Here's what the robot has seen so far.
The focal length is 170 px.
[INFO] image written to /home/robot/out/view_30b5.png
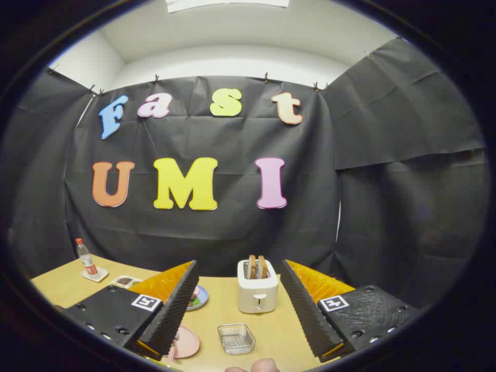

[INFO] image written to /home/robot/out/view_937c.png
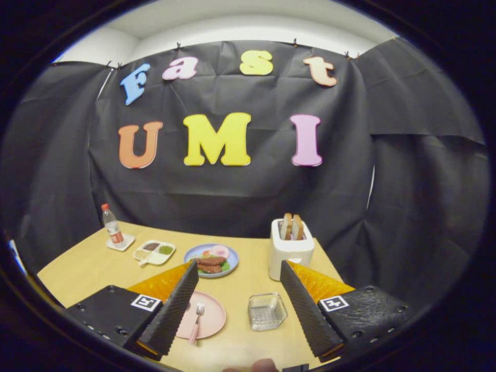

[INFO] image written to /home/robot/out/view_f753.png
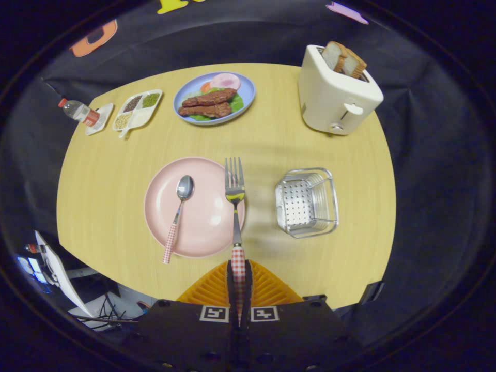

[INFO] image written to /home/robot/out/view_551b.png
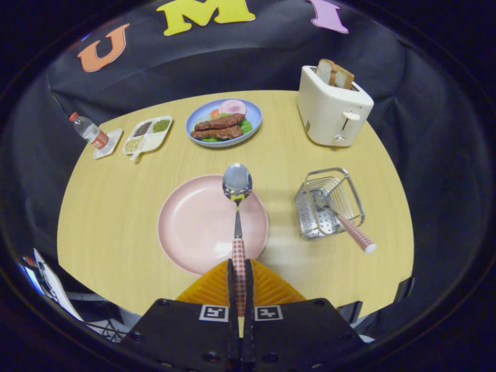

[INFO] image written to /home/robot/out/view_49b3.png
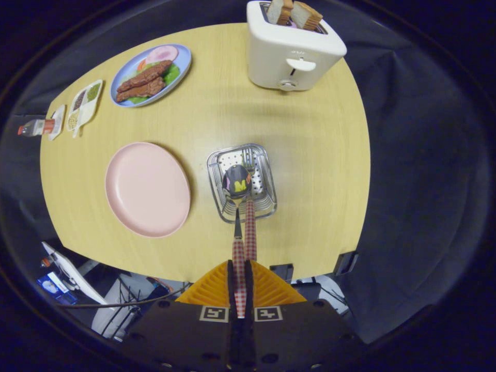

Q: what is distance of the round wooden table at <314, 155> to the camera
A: 29.9 cm, roughly.
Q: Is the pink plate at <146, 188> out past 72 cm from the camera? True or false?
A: False.
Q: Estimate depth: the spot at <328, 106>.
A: I'd say 28.2 cm.
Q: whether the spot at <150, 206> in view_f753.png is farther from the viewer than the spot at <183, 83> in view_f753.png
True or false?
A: False.
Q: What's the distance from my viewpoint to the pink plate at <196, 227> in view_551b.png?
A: Maybe 28.6 cm.
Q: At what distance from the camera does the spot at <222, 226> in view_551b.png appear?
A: Somewhere near 28.6 cm.
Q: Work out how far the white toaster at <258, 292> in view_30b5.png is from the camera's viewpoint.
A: Around 36.5 cm.
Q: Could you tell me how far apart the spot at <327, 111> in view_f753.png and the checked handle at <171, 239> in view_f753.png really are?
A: I'd say 39.6 cm.
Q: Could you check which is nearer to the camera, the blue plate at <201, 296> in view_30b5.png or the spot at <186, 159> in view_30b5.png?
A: The blue plate at <201, 296> in view_30b5.png, I think.
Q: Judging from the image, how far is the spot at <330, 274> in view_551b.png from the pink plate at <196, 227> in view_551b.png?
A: Estimated: 26.6 cm.
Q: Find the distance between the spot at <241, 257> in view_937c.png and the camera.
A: It's 59.3 cm away.
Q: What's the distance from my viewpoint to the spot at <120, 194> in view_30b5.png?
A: I'd say 73.0 cm.
